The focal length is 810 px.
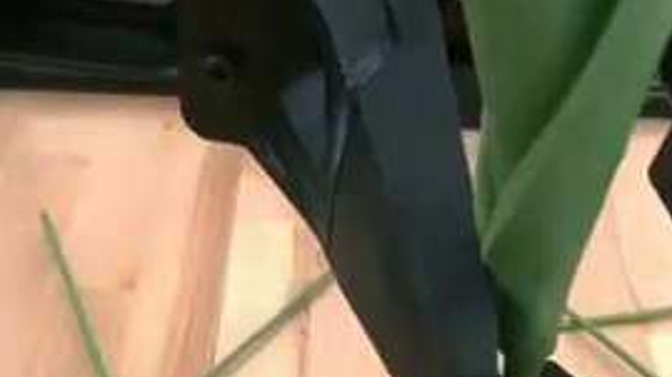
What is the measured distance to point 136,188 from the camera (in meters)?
0.517

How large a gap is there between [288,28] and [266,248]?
373mm

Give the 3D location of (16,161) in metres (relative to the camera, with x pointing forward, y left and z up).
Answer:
(0.533, 0.196, 0.016)

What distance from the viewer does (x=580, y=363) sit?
41.8cm

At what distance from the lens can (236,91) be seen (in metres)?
0.128

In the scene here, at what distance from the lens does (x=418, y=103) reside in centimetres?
9.5

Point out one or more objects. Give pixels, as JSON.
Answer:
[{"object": "held tulip", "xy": [575, 23]}]

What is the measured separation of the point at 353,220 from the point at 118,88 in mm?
527

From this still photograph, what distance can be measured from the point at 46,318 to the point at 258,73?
0.353m

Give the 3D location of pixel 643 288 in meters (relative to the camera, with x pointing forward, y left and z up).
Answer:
(0.460, -0.183, -0.059)

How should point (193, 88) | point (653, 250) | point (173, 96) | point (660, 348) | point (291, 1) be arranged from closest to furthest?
point (291, 1)
point (193, 88)
point (660, 348)
point (653, 250)
point (173, 96)

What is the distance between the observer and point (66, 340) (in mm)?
426

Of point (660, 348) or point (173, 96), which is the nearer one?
point (660, 348)

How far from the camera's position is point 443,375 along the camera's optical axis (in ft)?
0.265

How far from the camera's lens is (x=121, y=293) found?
0.451 metres

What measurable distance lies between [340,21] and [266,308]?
35.8 cm

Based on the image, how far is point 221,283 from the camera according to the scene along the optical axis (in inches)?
18.05

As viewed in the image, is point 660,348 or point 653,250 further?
point 653,250
